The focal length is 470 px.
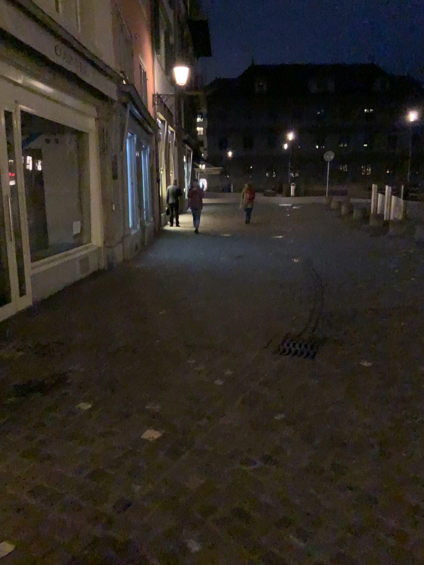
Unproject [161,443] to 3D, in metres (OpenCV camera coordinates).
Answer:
(-0.27, 0.92, 2.57)

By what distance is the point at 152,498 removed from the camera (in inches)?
82.1

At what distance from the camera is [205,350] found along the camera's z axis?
4156 millimetres

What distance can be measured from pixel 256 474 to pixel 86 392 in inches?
56.9

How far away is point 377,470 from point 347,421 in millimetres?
537

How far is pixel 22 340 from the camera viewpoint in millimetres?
4363

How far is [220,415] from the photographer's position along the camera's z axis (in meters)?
2.93

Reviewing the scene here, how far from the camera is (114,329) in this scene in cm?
475

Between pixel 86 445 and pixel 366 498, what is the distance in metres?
1.44

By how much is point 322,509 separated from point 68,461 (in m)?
1.26

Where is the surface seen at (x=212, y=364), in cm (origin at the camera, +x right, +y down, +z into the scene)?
(1, 72, 384)

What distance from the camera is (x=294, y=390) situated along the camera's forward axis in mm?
3330

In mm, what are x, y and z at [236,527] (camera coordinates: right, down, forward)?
(101, 1013, 1889)

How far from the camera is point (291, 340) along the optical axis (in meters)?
4.51

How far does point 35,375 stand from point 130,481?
1.64 m

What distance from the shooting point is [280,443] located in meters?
2.58

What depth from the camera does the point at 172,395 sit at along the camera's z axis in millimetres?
3215
